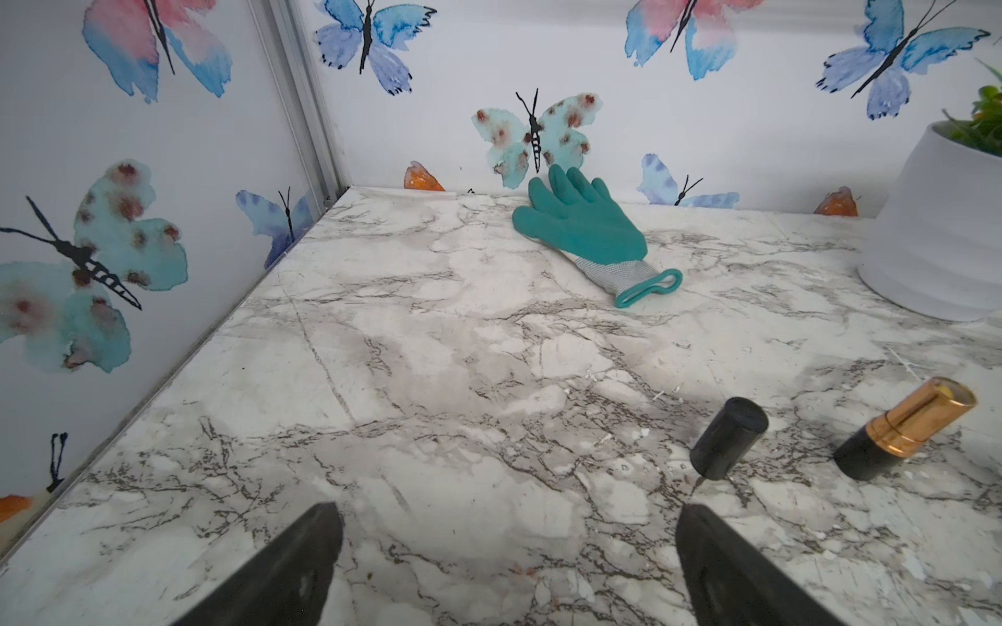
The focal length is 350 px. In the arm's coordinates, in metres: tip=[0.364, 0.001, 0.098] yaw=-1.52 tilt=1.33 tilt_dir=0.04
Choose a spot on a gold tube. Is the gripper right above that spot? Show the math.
Gold tube: at (920, 413)
Where the gripper would land: (501, 605)
Error right in the picture: about 0.194 m
Error up in the picture: about 0.057 m
Picture right, in the arm's axes = (cos(yaw), sin(yaw)) = (cos(-1.52), sin(-1.52)) = (0.051, -0.999)
Picture up, in the arm's axes = (-sin(yaw), cos(yaw)) = (0.999, 0.051)
Move = error right * picture right + error up * picture up = 0.194 * (0.051, -0.999) + 0.057 * (0.999, 0.051) = (0.067, -0.191) m
Goal = tip + move = (0.364, 0.001) + (0.067, -0.191) = (0.431, -0.190) m
Distance to move = sqrt(0.067^2 + (-0.191)^2) = 0.202 m
Lined up (within 0.02 m)? 0.202 >= 0.02, so no
